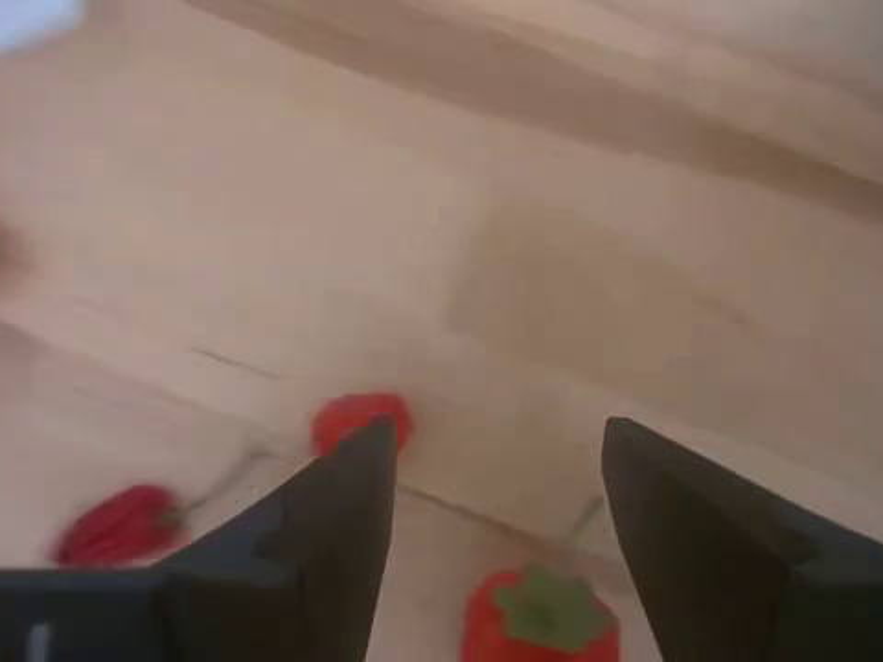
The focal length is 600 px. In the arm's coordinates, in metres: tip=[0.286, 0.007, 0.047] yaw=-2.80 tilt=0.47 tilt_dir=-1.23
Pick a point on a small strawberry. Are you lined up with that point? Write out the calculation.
Small strawberry: pixel (539, 616)
Going straight down, the gripper lands at: (487, 421)
Gap right in the picture ≈ 0.014 m
Gap up in the picture ≈ -0.053 m
Picture right, in the arm's axes = (cos(yaw), sin(yaw)) = (cos(-2.80), sin(-2.80)) = (-0.942, -0.335)
Picture up, in the arm's axes = (-sin(yaw), cos(yaw)) = (0.335, -0.942)
Move = gap right · picture right + gap up · picture up = 0.014 · (-0.942, -0.335) + (-0.053) · (0.335, -0.942) = (-0.031, 0.045) m
Goal = tip + move = (0.286, 0.007) + (-0.031, 0.045) = (0.255, 0.052) m
Length of the move = √((-0.031)² + 0.045²) = 0.055 m
Lined up (within 0.02 m)? 0.055 ≥ 0.02, so no
